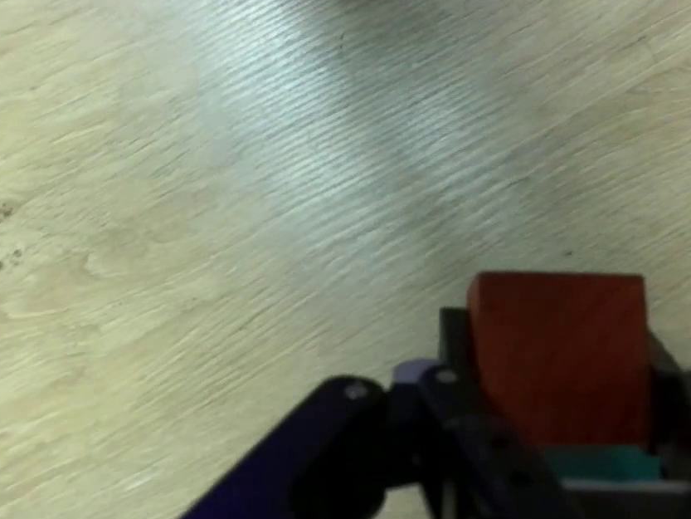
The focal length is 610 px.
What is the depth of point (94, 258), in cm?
31.5
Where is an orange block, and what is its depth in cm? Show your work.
Position in the image: (557, 322)
Edge pixels: (474, 359), (649, 359)
Size in the image = 649 - 474 = 175 px
Physical size: about 4.0 cm
Depth = focal length * physical size / size in the image = 610 * 4.0 / 175 = 13.9 cm
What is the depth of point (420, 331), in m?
0.306
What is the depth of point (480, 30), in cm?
30.8
